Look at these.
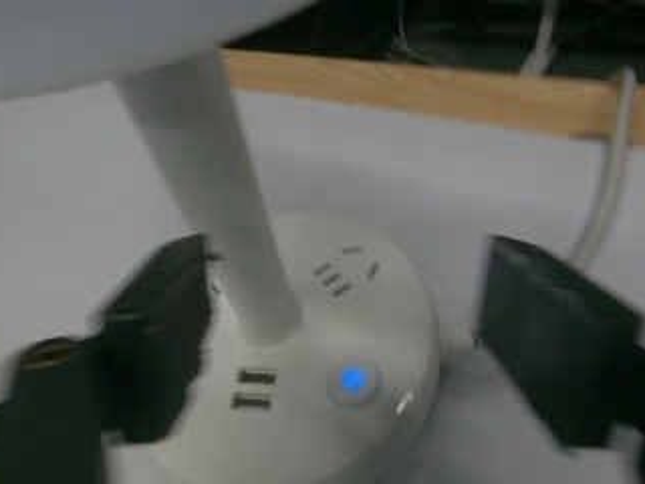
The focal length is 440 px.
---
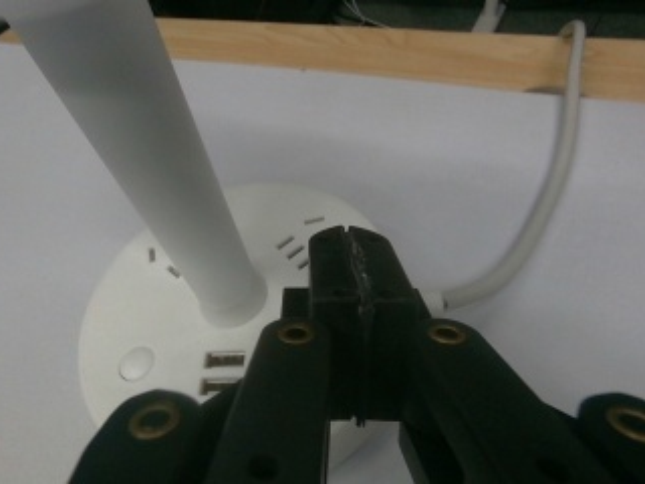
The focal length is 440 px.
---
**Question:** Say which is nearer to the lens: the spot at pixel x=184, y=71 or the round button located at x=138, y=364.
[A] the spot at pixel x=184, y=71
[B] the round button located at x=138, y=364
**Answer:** B

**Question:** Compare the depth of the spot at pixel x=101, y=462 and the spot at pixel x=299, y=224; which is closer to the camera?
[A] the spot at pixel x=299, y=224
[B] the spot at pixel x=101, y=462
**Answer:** B

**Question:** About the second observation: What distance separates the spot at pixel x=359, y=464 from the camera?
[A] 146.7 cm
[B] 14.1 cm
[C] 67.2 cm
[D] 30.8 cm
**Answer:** B

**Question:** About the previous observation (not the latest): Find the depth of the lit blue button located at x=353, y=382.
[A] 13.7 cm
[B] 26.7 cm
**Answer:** A

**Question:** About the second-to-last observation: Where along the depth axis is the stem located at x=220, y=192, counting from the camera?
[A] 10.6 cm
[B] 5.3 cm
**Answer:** A

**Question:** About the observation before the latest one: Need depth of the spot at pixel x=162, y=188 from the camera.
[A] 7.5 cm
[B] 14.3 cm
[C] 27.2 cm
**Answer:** C

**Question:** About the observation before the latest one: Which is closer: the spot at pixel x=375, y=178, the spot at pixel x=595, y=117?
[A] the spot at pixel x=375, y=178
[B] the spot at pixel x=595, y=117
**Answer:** A

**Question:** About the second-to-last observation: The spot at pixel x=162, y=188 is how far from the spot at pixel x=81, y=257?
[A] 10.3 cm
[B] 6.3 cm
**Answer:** B

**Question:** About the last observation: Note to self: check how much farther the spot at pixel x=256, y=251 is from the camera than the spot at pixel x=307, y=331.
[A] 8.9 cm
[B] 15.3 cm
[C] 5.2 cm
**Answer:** A

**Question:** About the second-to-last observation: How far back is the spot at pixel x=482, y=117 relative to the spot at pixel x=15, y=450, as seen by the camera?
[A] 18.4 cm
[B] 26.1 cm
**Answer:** B

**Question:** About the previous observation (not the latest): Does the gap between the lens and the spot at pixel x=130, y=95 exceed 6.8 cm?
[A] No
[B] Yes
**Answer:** B

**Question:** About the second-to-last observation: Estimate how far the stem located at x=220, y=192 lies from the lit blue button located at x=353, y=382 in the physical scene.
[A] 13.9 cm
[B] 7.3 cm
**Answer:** B

